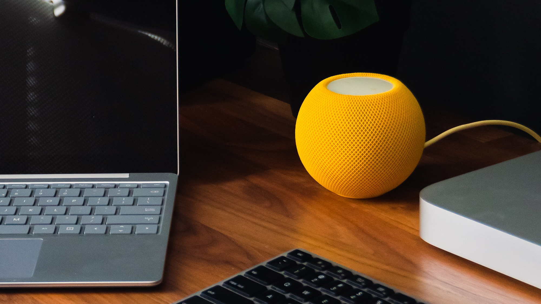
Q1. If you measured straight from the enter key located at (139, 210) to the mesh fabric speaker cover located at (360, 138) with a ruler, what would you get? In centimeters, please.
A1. 17.5

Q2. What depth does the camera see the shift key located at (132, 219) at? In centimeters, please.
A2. 61.0

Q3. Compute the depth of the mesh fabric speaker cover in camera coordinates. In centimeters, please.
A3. 63.5

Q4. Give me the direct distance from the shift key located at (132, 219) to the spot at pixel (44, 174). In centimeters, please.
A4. 10.8

